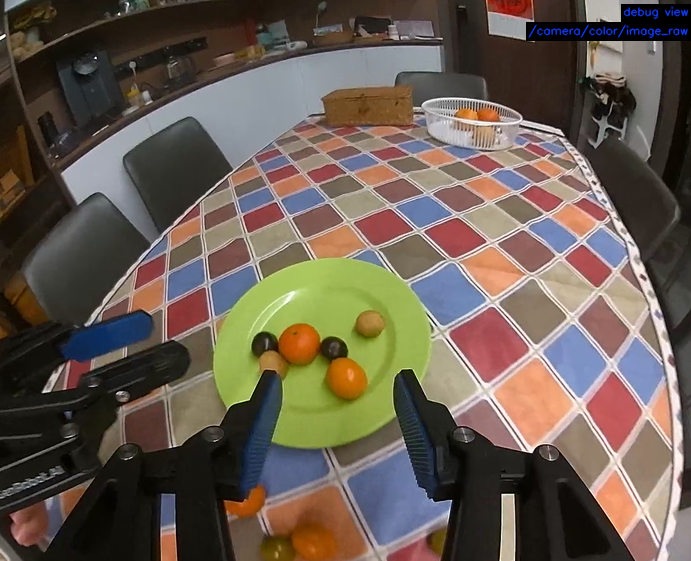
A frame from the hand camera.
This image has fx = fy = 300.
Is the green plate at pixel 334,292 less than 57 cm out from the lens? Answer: yes
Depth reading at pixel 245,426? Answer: around 8.4 cm
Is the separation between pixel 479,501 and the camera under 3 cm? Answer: no
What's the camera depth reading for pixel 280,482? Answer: around 20.9 cm
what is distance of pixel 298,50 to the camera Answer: around 151.9 cm
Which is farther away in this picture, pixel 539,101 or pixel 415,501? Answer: pixel 539,101
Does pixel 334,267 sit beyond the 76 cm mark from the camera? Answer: no
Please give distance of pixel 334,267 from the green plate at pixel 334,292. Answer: around 3.2 cm
